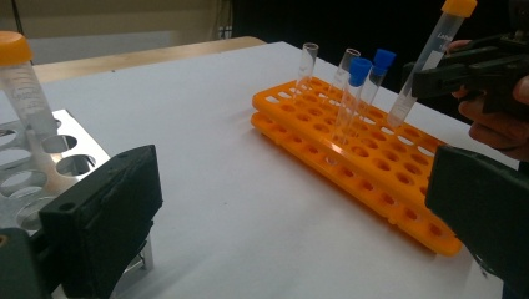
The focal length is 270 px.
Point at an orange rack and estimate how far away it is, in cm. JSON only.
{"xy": [379, 168], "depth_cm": 25.4}
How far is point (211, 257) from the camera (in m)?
0.200
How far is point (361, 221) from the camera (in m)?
0.254
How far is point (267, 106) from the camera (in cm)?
29.5
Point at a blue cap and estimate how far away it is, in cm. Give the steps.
Position in the image: (361, 65)
Edge pixels: (354, 85), (362, 59)
Size in the image = sqrt((362 - 354)^2 + (85 - 59)^2) = 27 px
Physical size: about 2.2 cm
Depth = focal length * physical size / size in the image = 270 * 2.2 / 27 = 22.0 cm
